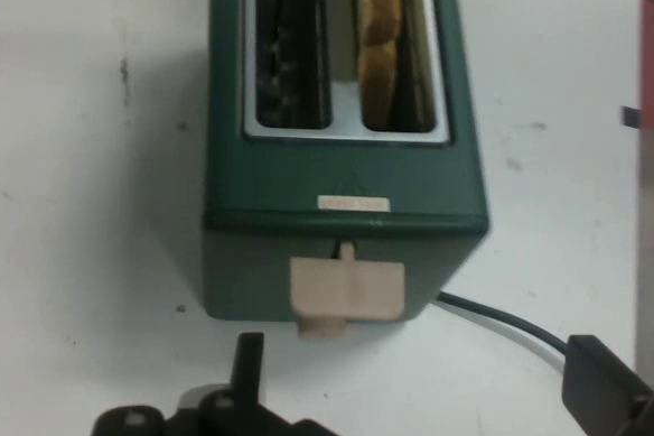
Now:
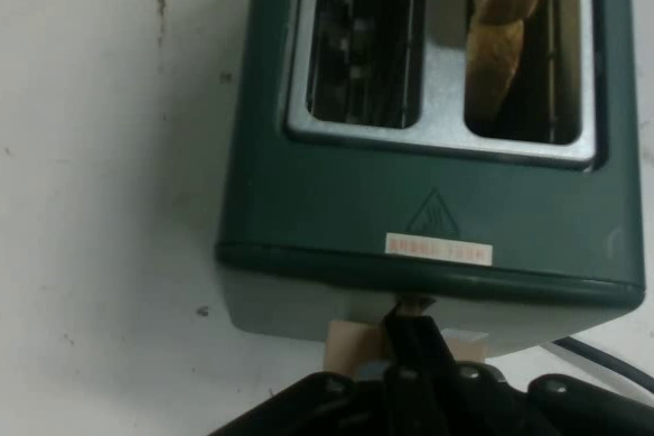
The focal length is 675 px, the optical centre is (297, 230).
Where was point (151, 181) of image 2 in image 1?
[128, 210]
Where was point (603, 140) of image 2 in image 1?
[452, 128]
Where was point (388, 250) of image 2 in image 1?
[320, 206]
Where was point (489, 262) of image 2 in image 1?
[387, 209]
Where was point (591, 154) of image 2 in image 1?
[446, 137]
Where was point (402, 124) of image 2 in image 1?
[321, 126]
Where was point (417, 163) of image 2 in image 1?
[334, 150]
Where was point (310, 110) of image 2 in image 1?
[259, 121]
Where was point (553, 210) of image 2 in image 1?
[425, 174]
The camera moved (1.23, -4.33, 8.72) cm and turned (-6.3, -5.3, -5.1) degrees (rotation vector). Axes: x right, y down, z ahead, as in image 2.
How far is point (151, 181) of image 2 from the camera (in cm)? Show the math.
In image 1: (128, 210)
Lens distortion: small
Without the rotation = (128, 210) rotated by (6.3, 5.3, 5.1) degrees = (197, 124)
Shift in y = 124 - 181 = -57 px
Pixels from centre = 124 - 230 = -106 px
Depth = (focal length * move down - pixels from centre * move ahead) / shift = (675 * (-4.33) - (-106) * 8.72) / (-57) = (-2922.75 - (-924.32)) / (-57) = -1998.43 / (-57) = 35.1 cm
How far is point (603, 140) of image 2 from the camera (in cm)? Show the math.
In image 1: (452, 128)
Lens distortion: small
Without the rotation = (452, 128) rotated by (6.3, 5.3, 5.1) degrees = (536, 65)
Shift in y = 65 - 140 = -75 px
Pixels from centre = 65 - 230 = -165 px
Depth = (focal length * move down - pixels from centre * move ahead) / shift = (675 * (-4.33) - (-165) * 8.72) / (-75) = (-2922.75 - (-1438.8)) / (-75) = -1483.95 / (-75) = 19.8 cm
